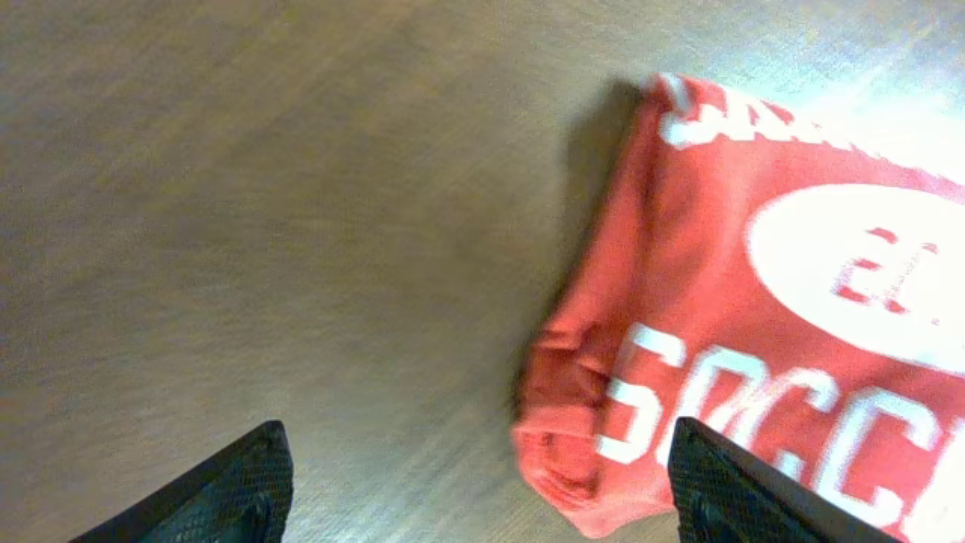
left or right of the gripper, the sleeve located at (581, 337)?
Right
What lateral correction lines the TCP up with the logo located at (855, 246)? No need to be exact.
Right by 6 inches
How far in front of the end effector tip, along its axis, is the sleeve located at (581, 337)? No need to be exact.
4 inches
if the hand moves 1 inch straight ahead, does it still fall short of the orange-red T-shirt located at (759, 315)
Write 1 for yes and 0 for no.
1
how far is the orange-red T-shirt located at (759, 315) off the gripper centerline, left or right? No need to be exact.
Right by 4 inches
How far should I advance the hand so its fingertips are level with the logo located at (855, 246)? No need to be exact.
4 inches
